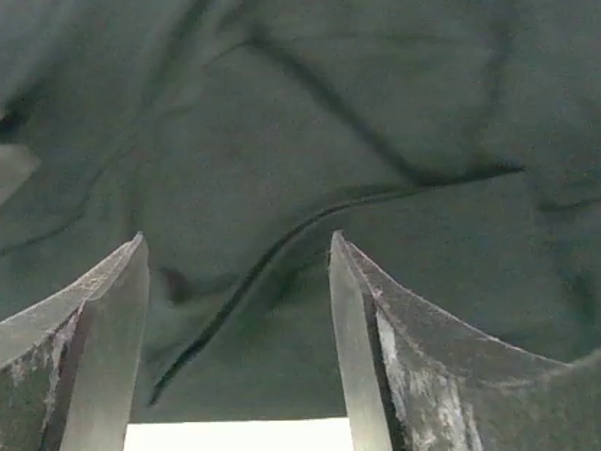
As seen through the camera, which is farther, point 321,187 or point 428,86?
point 321,187

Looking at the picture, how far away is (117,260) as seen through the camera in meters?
0.130

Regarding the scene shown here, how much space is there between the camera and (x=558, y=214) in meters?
0.215

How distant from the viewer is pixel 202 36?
24.2 cm

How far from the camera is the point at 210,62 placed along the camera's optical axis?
249 mm

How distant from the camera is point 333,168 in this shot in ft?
0.799

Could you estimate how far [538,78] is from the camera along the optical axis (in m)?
0.210

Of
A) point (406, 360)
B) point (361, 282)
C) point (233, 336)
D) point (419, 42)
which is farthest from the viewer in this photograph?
point (233, 336)

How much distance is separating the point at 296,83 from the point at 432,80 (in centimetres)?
5.6

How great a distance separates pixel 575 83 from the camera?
0.207 m

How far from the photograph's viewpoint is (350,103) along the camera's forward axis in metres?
0.233

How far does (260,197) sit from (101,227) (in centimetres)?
9.0

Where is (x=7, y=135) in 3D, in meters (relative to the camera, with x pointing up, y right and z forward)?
(0.048, -0.158, 0.292)

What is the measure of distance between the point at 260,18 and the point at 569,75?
122mm

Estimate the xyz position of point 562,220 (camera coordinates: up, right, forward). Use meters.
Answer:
(0.002, 0.096, 0.214)

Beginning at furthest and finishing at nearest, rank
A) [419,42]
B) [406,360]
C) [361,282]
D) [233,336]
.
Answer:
[233,336], [419,42], [361,282], [406,360]

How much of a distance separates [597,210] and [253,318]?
0.150m

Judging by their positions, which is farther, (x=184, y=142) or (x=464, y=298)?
(x=184, y=142)

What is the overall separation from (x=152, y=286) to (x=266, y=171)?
85 mm

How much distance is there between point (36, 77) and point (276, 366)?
7.45 inches

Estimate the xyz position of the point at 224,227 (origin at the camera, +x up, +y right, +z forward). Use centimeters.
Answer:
(-0.1, -3.6, 27.0)

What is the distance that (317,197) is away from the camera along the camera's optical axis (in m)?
0.248

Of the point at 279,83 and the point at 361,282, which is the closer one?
the point at 361,282
